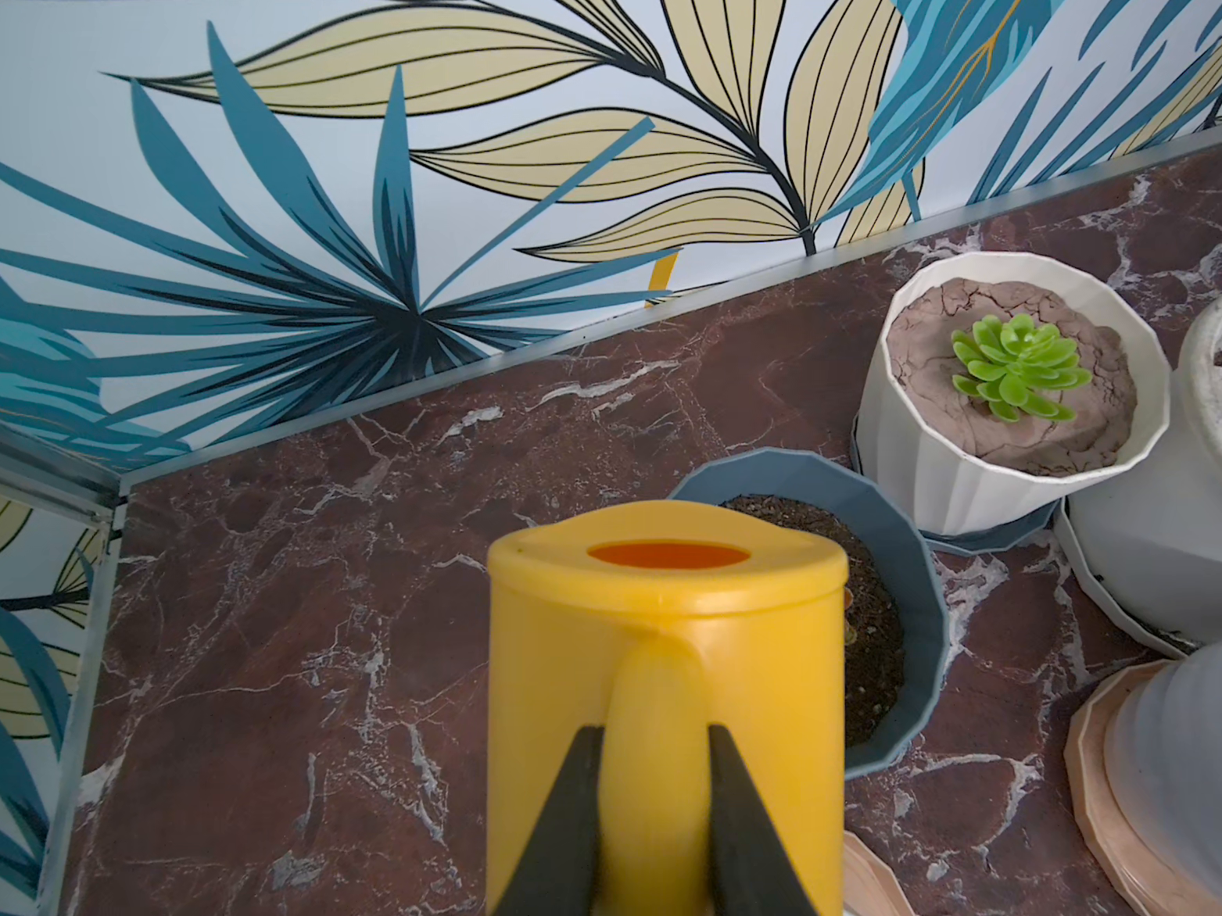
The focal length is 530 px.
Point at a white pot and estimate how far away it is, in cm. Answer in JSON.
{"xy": [960, 494], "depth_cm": 27.5}
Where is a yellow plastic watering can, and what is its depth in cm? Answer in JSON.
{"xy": [606, 796], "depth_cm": 7.0}
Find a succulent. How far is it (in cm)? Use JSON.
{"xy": [1018, 357], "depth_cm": 27.7}
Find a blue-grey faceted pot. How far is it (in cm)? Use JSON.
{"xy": [793, 474], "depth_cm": 28.6}
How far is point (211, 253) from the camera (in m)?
0.360
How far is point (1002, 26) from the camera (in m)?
0.389
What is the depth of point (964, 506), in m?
0.283
